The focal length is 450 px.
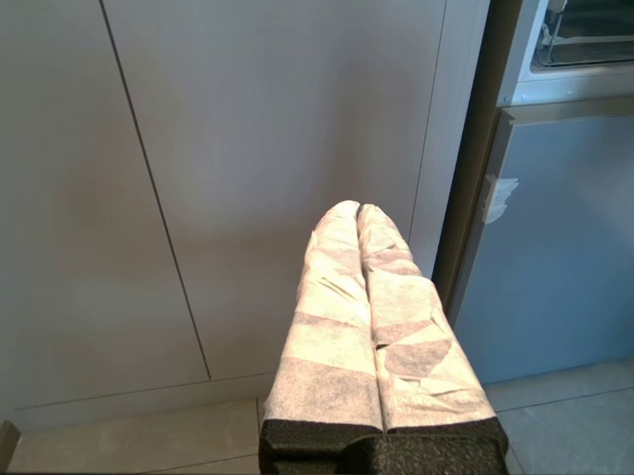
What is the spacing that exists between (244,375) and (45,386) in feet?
1.417

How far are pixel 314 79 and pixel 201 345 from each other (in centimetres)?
63.0

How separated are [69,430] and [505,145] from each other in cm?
115.8

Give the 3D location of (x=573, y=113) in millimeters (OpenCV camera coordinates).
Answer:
(407, -197, 714)

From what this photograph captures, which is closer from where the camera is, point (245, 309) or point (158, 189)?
point (158, 189)

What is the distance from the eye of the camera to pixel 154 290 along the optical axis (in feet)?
2.805

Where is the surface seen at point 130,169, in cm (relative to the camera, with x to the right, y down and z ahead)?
(-28.5, -10.4, 68.3)

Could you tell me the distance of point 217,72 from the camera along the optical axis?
2.033ft

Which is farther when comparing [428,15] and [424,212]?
[424,212]

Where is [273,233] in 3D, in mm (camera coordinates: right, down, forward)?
(-81, -9, 825)

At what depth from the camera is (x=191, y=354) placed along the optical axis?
1.003 m

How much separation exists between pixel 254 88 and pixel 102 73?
199 mm

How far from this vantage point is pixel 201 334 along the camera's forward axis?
0.968m

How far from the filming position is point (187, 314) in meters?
0.918

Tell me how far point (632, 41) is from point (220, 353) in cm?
98.7

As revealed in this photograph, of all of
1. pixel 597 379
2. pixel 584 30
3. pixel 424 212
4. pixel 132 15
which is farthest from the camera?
pixel 597 379

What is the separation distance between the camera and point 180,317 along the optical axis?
3.013 ft

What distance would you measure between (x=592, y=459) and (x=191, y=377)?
0.995 meters

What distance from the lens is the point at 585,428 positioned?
45.24 inches

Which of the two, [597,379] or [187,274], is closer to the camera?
[187,274]

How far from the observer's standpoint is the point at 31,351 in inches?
35.16

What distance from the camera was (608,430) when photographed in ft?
3.761

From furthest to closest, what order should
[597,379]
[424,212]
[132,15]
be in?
[597,379], [424,212], [132,15]
